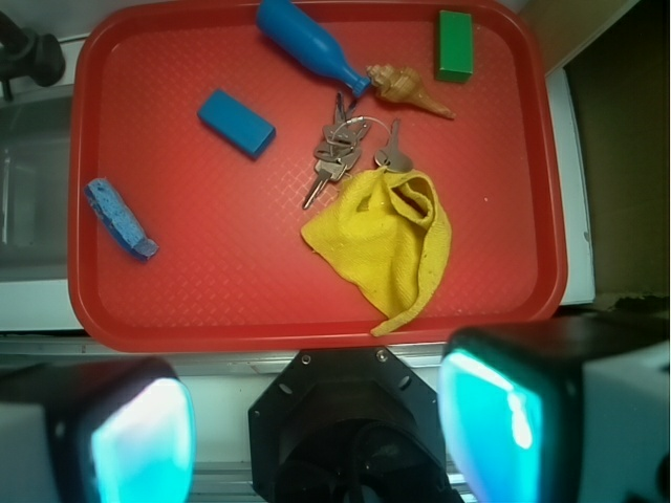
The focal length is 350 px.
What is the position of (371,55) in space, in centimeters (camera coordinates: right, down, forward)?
(4.7, -18.0, 30.3)

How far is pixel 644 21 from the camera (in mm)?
209

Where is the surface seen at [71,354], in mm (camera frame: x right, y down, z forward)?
(-213, 85, 285)

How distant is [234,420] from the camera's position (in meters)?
0.28

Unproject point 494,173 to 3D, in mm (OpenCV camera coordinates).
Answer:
(154, -73, 297)

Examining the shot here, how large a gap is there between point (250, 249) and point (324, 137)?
11.5 cm

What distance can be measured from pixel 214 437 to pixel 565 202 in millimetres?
370

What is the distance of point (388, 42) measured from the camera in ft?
1.00

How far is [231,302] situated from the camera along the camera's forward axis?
11.36 inches

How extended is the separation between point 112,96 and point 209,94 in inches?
3.53

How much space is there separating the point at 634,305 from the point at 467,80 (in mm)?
236

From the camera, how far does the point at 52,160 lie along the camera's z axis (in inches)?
11.83

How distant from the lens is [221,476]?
28.1cm

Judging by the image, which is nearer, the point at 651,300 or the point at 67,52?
the point at 651,300

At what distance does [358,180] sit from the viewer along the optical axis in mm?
264

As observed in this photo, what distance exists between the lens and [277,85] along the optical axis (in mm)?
301

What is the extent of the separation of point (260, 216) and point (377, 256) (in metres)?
0.10

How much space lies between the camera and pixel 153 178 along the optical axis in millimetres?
295

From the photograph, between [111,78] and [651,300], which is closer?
[651,300]

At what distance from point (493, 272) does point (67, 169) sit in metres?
0.39
